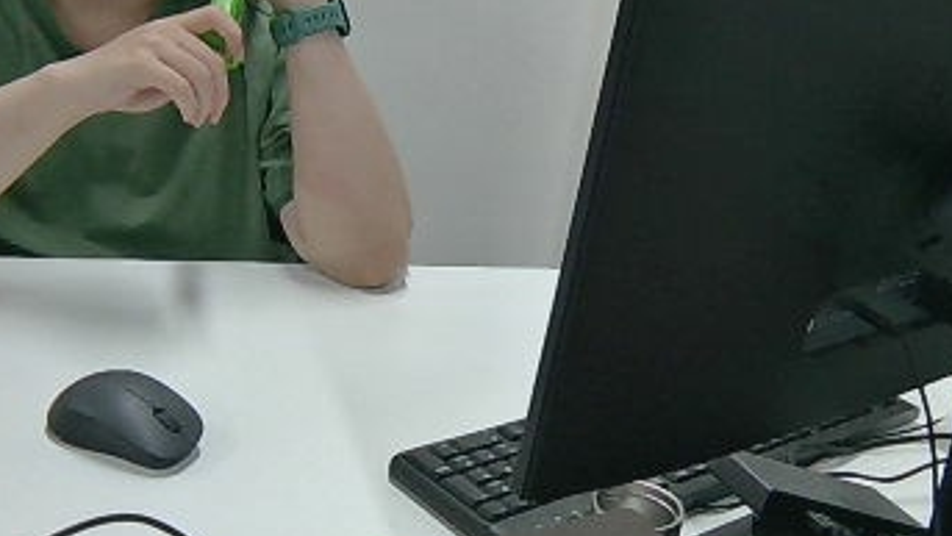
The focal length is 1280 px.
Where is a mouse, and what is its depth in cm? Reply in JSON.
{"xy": [120, 415], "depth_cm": 84.7}
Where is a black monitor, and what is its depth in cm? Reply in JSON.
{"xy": [886, 54], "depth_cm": 62.7}
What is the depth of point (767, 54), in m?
0.57
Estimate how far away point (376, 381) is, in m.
1.00
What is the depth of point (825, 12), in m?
0.58
